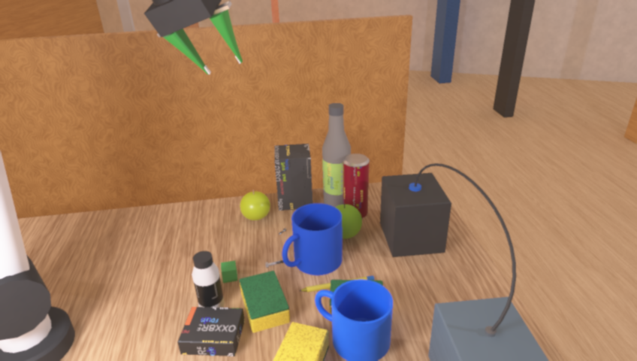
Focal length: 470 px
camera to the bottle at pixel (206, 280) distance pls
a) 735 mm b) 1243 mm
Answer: a
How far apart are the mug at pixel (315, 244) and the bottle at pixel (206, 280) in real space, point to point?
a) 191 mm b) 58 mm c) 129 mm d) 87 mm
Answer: a
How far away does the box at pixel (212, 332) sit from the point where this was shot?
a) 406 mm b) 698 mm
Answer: b
